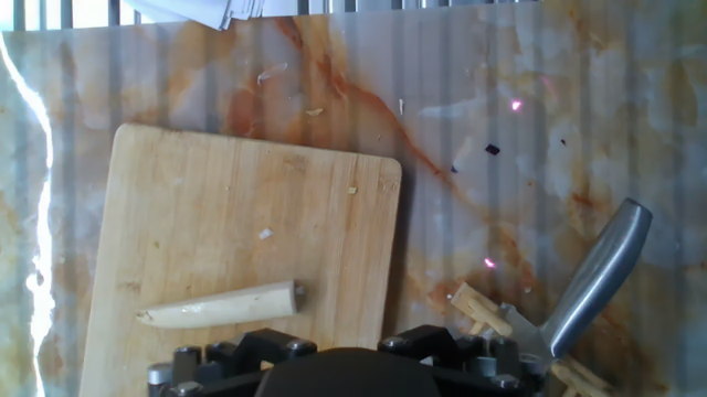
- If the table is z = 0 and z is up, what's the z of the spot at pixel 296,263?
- About 1.7 cm
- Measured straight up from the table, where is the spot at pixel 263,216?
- About 1.6 cm
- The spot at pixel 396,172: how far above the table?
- About 1.8 cm
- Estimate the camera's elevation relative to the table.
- About 42.6 cm
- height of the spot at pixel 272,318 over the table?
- About 1.8 cm
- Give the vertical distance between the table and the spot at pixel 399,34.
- About 0.0 cm
